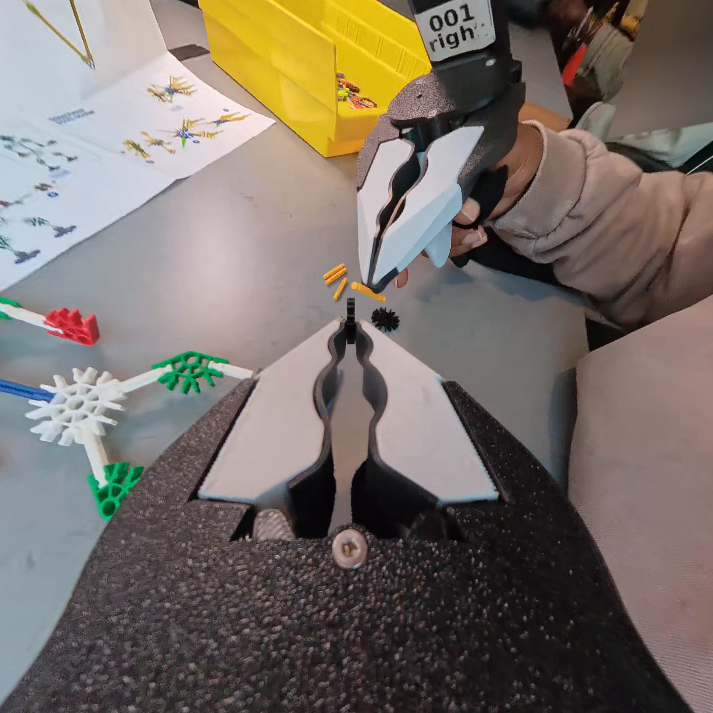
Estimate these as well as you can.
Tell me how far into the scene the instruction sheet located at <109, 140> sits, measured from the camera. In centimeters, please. roughly 28.3 cm
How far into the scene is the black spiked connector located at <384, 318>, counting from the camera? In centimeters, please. roughly 24.3 cm
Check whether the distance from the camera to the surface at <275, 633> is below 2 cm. no
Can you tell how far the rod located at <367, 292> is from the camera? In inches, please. roughly 6.5 in
